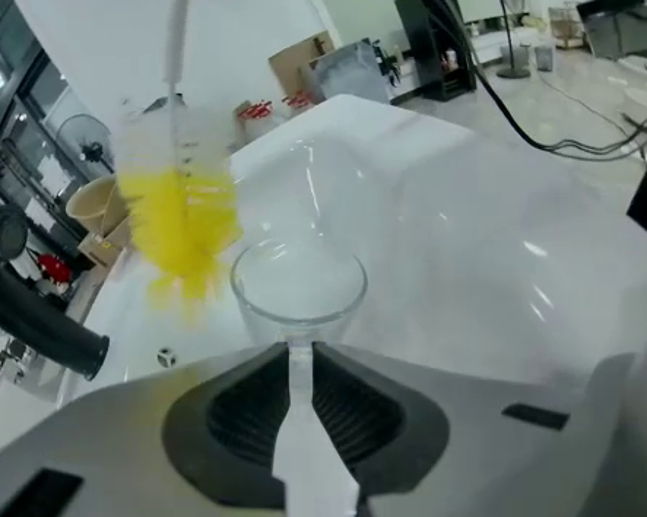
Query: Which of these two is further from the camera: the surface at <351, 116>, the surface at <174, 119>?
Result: surface at <351, 116>
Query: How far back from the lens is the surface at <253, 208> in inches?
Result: 9.7
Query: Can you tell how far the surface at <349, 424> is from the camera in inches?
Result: 3.0
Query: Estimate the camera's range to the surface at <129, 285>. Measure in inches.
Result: 7.4
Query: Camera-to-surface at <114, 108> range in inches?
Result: 48.1
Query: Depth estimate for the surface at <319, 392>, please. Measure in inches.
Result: 4.1
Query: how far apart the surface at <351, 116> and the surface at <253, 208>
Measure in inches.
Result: 6.1
